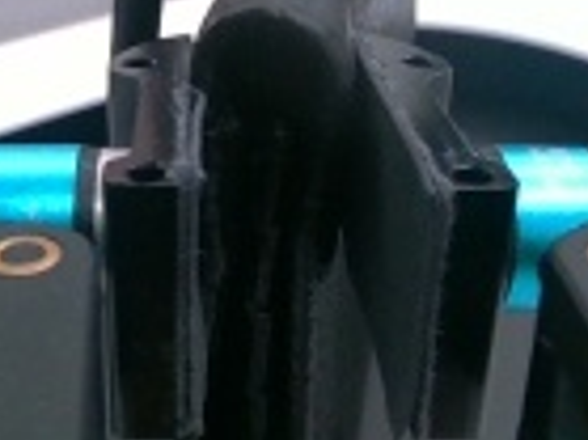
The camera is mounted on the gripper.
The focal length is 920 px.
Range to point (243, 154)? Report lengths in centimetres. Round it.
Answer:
about 9 centimetres
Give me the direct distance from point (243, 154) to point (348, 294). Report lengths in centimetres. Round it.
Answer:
about 2 centimetres
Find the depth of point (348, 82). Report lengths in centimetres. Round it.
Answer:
about 9 centimetres
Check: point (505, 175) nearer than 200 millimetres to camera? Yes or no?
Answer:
yes
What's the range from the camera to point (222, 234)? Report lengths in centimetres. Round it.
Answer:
about 9 centimetres
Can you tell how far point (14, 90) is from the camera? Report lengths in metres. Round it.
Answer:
about 0.33 metres
